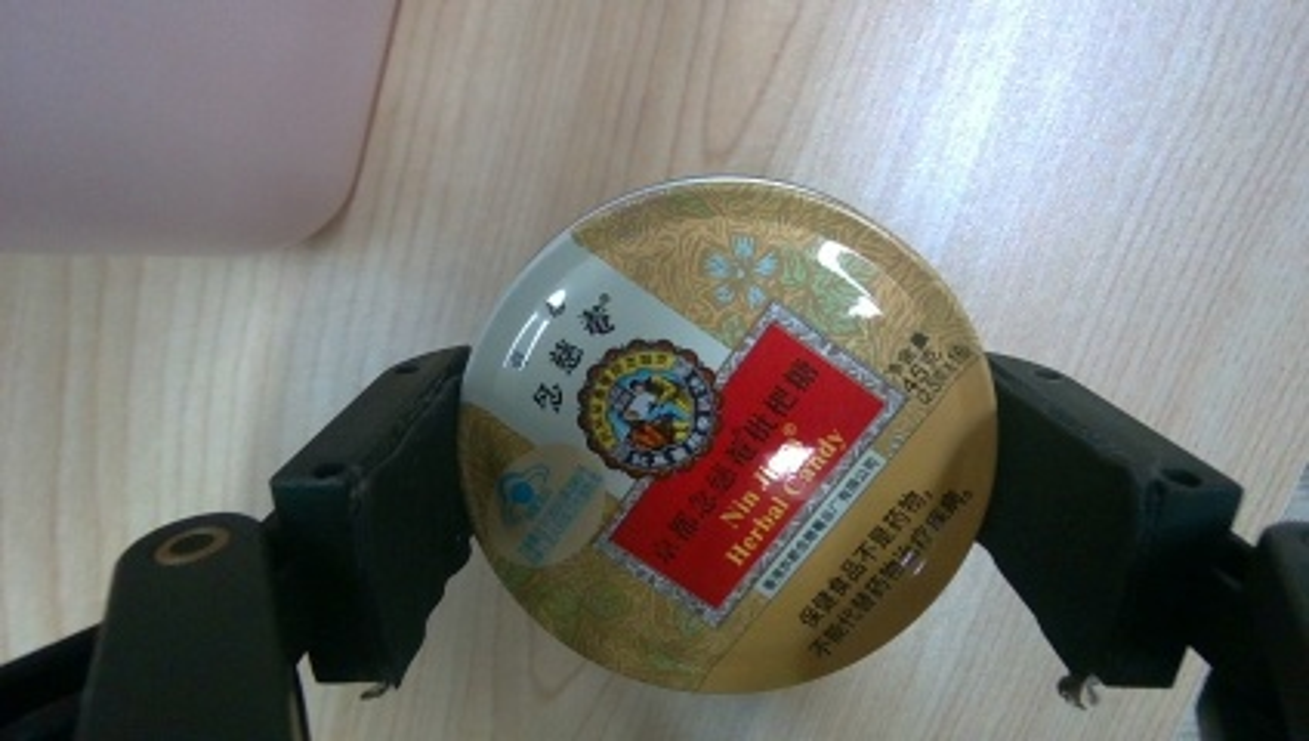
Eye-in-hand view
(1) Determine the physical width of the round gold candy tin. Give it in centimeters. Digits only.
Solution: 6.8
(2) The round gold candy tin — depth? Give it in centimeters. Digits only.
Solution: 8.2
